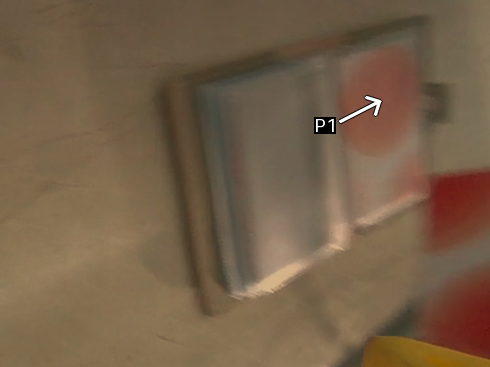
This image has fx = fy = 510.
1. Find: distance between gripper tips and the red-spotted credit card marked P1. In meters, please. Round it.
approx 0.19 meters
